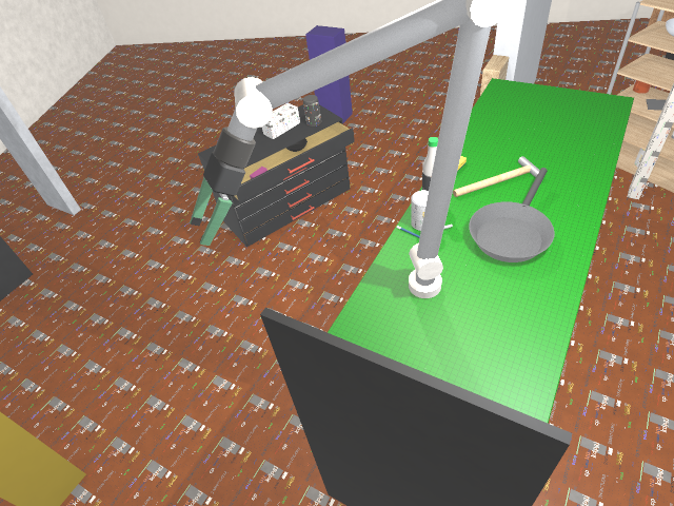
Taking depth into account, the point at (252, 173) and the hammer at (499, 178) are 1.4 m apart.
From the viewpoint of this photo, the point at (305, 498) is 1.8 m away.
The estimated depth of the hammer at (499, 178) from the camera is 1.6 m.
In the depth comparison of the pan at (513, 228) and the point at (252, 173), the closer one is the pan at (513, 228).
